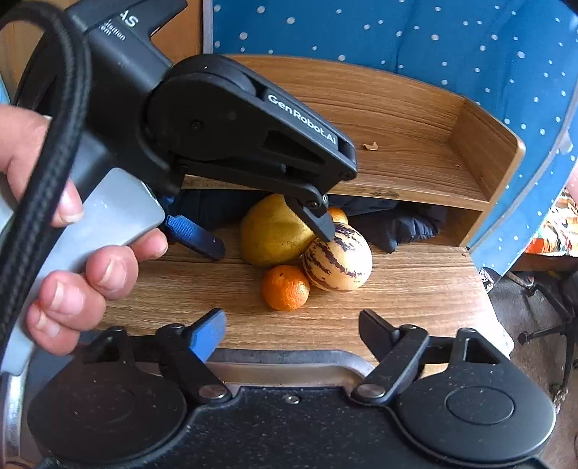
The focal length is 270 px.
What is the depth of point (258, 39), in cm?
19.5
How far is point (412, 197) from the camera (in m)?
0.206
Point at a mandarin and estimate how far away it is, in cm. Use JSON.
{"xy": [286, 289], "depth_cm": 18.3}
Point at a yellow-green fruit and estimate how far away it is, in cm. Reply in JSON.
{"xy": [271, 230], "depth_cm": 18.4}
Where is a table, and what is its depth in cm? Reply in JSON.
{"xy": [396, 296], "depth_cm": 21.3}
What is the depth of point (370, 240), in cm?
24.6
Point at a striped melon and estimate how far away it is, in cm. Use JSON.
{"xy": [337, 259], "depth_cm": 17.8}
